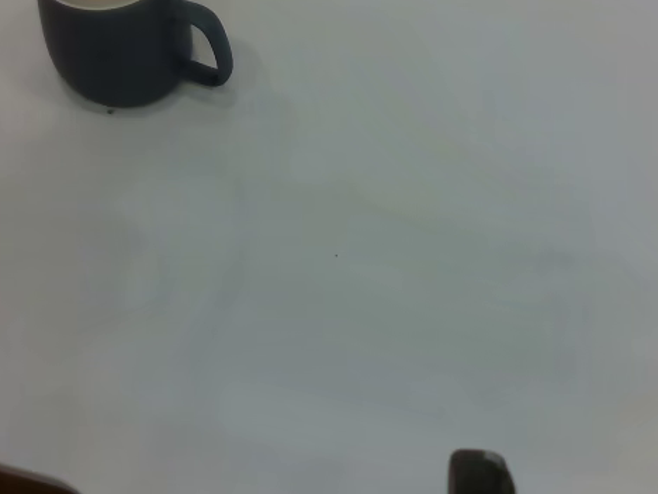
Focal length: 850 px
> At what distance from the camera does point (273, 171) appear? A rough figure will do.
56 cm.
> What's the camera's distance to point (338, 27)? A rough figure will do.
62 cm.
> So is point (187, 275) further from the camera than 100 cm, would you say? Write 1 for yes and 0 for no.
0
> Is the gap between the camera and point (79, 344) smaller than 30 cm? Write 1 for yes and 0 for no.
0
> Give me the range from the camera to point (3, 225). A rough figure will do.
53 cm.
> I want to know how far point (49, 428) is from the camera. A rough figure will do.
47 cm.
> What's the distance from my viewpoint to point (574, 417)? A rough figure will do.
48 cm.
